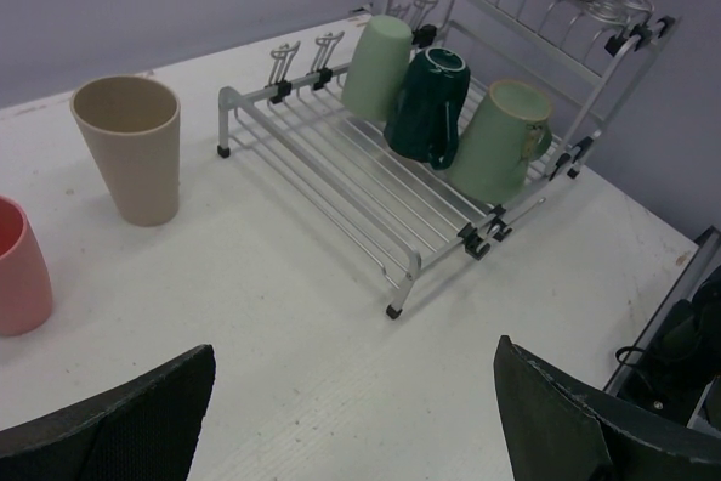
(1) With the origin at the pink cup at <16, 282> and x increasing to the right in the image, is the sage green cup at <507, 134>'s x coordinate negative or positive?
Solution: Positive.
(2) Which side of the pink cup at <16, 282> is the inner side, facing the sage green cup at <507, 134>, in the image, left or right?
Solution: Right.
